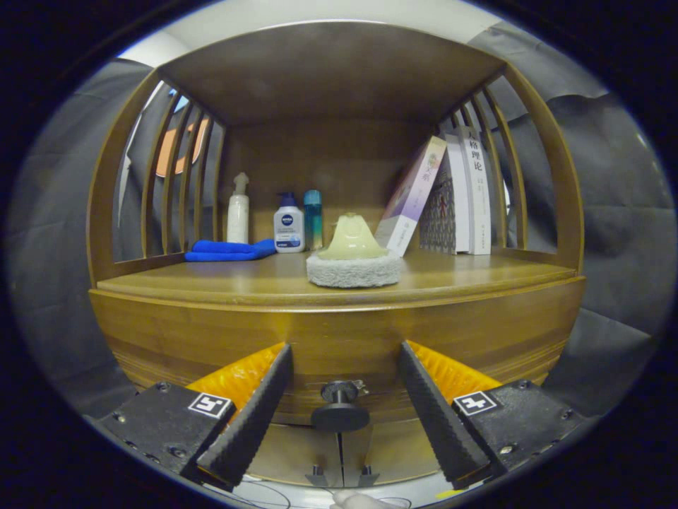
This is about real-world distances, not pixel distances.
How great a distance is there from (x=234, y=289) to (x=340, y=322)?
0.09m

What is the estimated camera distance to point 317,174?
0.48 metres

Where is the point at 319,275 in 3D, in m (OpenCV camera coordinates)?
(-0.014, 0.017, 0.163)

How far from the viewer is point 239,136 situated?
1.484 ft

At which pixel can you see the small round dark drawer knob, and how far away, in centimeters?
(340, 408), 9.7 centimeters

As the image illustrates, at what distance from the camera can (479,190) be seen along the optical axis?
1.017 ft

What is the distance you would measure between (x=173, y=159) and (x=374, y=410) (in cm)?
46.9

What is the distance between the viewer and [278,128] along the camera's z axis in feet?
1.49

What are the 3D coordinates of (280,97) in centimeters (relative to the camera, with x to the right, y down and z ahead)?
(-12.3, -37.1, 34.5)

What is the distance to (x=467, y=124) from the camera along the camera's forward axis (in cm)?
31.6

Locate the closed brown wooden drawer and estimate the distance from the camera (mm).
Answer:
(339, 339), 137 mm

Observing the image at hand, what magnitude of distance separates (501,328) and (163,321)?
0.908 feet

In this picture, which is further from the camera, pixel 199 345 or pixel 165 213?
pixel 165 213

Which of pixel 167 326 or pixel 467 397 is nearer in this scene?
pixel 467 397

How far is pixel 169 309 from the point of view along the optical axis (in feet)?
0.44

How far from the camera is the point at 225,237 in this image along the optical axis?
18.88 inches

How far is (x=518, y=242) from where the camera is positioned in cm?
25.4

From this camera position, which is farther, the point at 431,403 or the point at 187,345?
the point at 187,345

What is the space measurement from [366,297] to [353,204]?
14.93 inches
